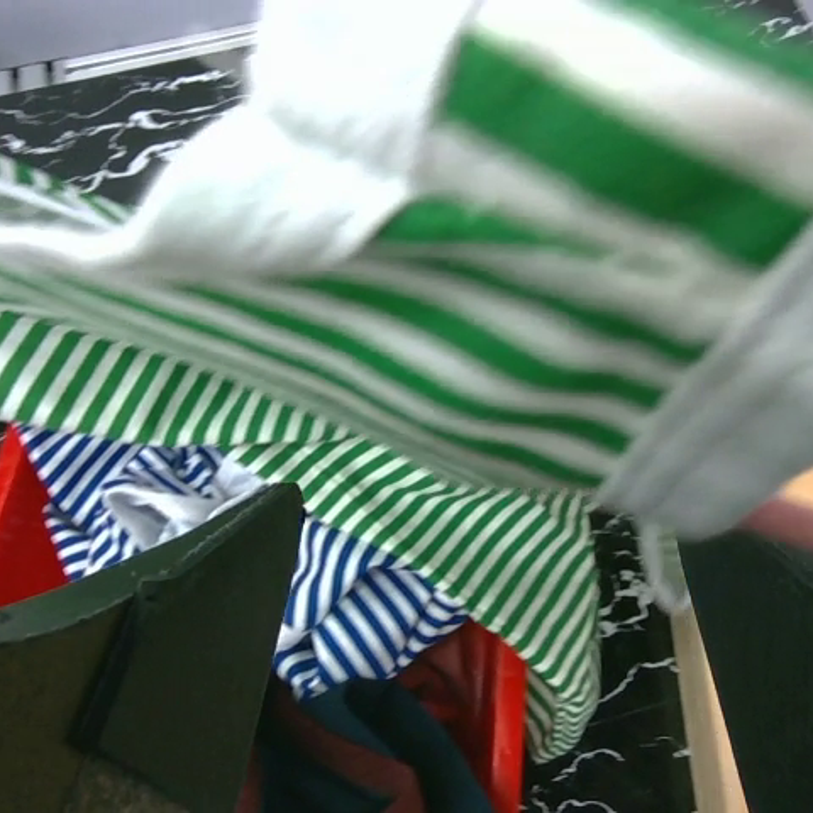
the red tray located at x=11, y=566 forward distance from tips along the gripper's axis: 8 centimeters
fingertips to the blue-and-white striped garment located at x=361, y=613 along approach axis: 4 centimeters
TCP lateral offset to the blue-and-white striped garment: left by 6 centimeters
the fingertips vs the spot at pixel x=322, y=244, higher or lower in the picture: lower
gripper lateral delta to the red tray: left by 26 centimeters
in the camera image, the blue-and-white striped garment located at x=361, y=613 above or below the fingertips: below
